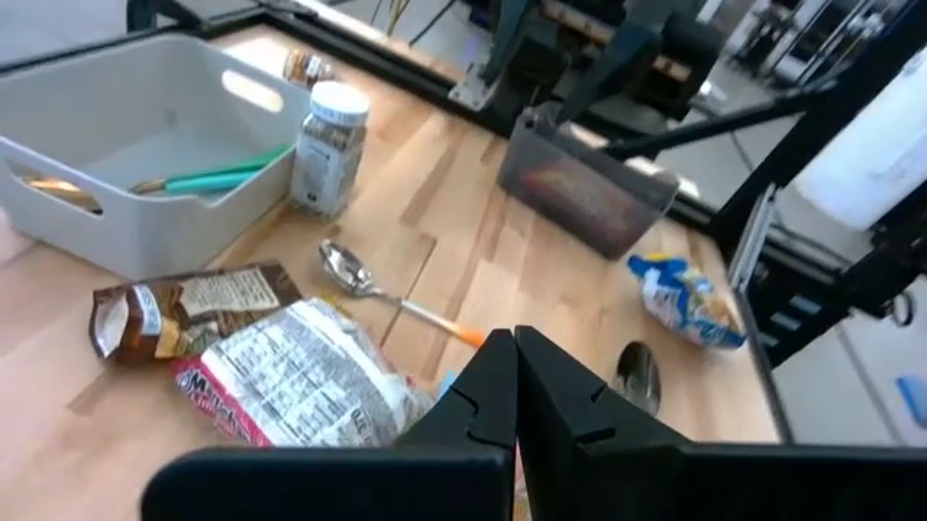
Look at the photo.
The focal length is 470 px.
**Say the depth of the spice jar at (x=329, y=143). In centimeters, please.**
Roughly 36.5 centimeters.

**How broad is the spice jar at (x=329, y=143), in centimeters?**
Roughly 5.0 centimeters.

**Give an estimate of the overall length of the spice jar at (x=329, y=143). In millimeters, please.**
Roughly 108 millimeters.

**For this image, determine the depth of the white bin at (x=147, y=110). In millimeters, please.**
Roughly 390 millimeters.

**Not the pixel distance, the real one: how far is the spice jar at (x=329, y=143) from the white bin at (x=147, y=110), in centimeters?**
Roughly 16.8 centimeters.

